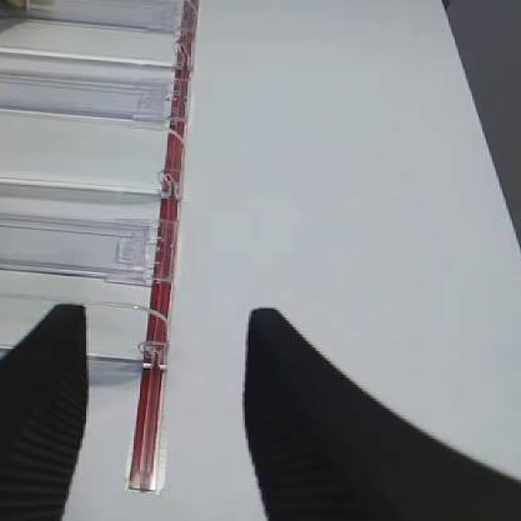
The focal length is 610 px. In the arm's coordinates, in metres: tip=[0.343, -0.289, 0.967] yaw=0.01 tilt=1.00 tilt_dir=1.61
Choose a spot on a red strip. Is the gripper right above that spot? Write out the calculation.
Red strip: pixel (153, 380)
Going straight down, the gripper lands at: (185, 504)
Offset right in the image ≈ -0.015 m
Offset up in the image ≈ 0.054 m
Image right, in the arm's axes = (cos(yaw), sin(yaw)) = (cos(0.01), sin(0.01)) = (1.000, 0.010)
Image up, in the arm's axes = (-sin(yaw), cos(yaw)) = (-0.010, 1.000)
Move = offset right × image right + offset up × image up = -0.015 × (1.000, 0.010) + 0.054 × (-0.010, 1.000) = (-0.016, 0.054) m
Target = tip + move = (0.343, -0.289) + (-0.016, 0.054) = (0.327, -0.235) m
Distance to move = √((-0.016)² + 0.054²) = 0.056 m
Lined up (within 0.02 m)? 0.056 ≥ 0.02, so no
